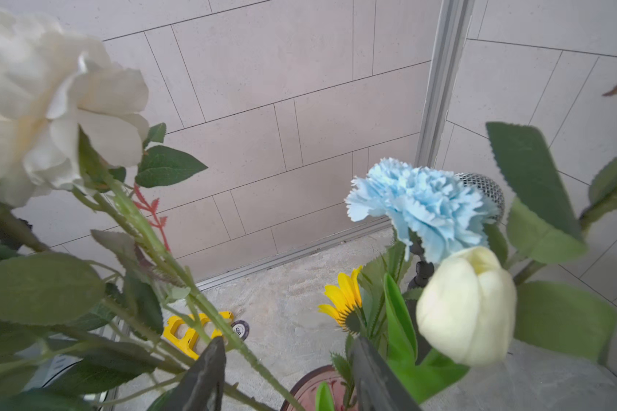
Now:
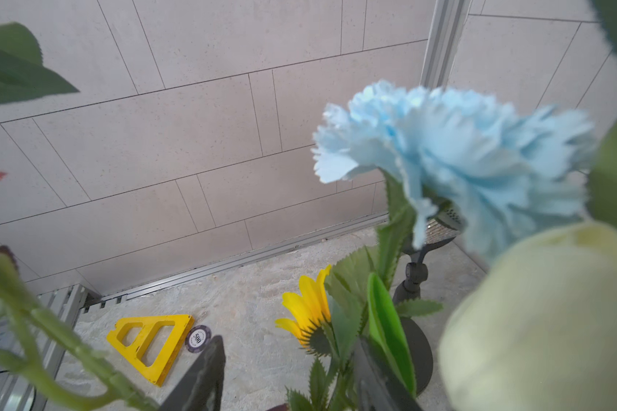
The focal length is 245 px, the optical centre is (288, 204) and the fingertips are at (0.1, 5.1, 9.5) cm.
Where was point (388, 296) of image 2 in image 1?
[397, 288]
